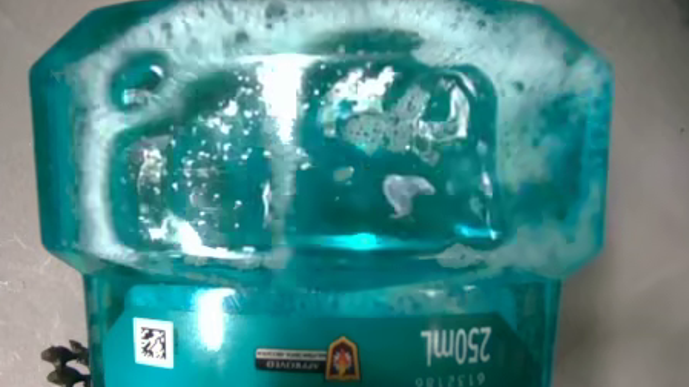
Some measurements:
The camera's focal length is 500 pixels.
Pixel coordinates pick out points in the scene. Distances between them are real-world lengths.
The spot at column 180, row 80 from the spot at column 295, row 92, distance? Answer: 1.5 cm
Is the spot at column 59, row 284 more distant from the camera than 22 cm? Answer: no
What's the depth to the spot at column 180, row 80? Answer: 6.3 cm
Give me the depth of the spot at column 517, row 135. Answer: 6.5 cm
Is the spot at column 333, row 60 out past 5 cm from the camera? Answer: yes
